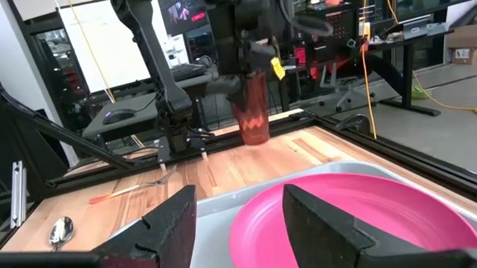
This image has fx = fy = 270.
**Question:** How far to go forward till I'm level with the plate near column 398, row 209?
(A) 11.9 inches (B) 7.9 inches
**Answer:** B

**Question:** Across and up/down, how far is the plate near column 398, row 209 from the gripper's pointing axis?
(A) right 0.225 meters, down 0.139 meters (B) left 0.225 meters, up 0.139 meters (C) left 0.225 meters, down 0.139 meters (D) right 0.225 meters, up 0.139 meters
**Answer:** A

